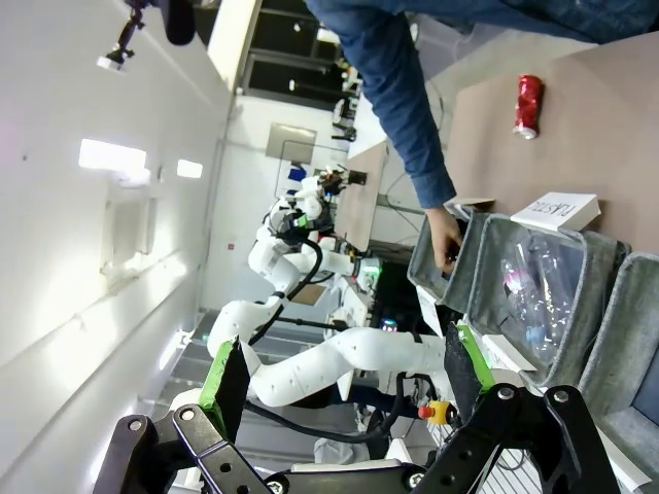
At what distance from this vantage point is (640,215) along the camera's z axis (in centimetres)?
38.9

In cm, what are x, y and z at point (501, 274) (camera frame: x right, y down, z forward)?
(33.5, 4.0, 67.6)

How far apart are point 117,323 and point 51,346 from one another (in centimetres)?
94.3

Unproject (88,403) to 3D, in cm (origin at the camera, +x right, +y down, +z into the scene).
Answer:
(-181.6, 113.1, 225.4)

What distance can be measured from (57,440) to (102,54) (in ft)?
8.239

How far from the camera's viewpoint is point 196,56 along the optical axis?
344.3cm

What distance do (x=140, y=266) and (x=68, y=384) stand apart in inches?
58.05

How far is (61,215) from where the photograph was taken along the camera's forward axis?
179.2cm

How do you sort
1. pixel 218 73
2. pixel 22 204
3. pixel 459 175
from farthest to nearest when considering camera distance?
pixel 218 73 > pixel 22 204 > pixel 459 175

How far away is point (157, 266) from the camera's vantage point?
138.22 inches

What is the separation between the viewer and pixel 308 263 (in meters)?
1.256

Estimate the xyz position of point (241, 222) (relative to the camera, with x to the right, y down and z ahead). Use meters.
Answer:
(-1.311, -0.464, 5.507)

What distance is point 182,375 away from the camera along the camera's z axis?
3959 mm

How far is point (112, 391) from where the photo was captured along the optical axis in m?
2.703

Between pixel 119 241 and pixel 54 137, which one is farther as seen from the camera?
pixel 119 241

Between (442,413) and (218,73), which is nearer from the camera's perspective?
(442,413)

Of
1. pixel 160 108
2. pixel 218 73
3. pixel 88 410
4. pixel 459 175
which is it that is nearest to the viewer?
pixel 459 175

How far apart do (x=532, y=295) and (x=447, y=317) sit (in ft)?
0.873

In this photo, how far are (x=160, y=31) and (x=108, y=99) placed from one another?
35.46 inches

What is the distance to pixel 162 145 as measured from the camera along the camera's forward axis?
125.98 inches

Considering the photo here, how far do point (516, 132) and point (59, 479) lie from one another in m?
3.016

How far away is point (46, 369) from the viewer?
168.5cm

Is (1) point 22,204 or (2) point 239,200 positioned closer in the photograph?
(1) point 22,204
